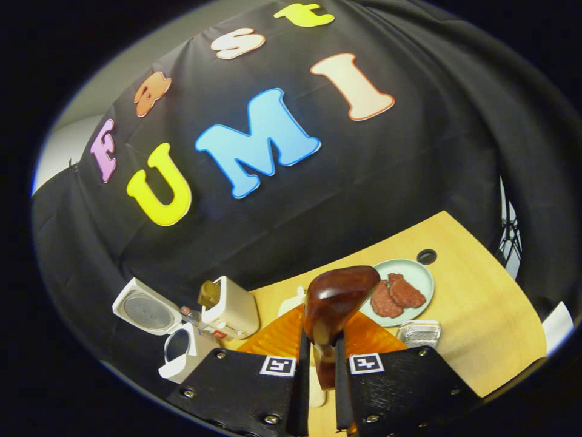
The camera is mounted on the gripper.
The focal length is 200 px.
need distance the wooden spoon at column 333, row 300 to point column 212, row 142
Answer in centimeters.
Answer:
65.7
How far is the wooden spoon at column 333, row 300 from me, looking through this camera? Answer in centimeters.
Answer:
7.1
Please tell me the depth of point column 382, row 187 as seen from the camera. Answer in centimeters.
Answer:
57.1
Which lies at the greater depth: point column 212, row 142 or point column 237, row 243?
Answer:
point column 237, row 243
